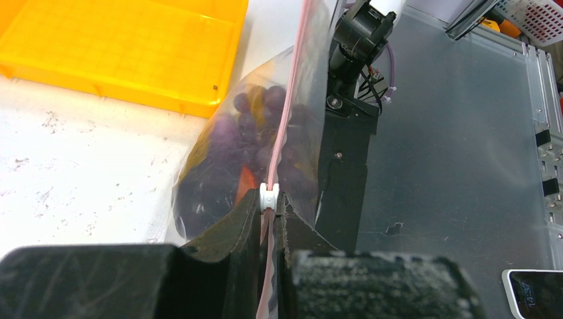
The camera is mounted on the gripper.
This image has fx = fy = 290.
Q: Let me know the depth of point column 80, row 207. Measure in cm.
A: about 37.9 centimeters
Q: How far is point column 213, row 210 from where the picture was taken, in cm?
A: about 16.4 centimeters
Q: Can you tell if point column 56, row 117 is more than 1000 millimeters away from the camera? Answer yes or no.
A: no
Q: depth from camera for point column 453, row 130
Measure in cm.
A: about 58.1 centimeters
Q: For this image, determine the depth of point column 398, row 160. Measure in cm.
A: about 52.1 centimeters
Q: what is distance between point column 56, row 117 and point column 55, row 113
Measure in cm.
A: about 0.7 centimeters
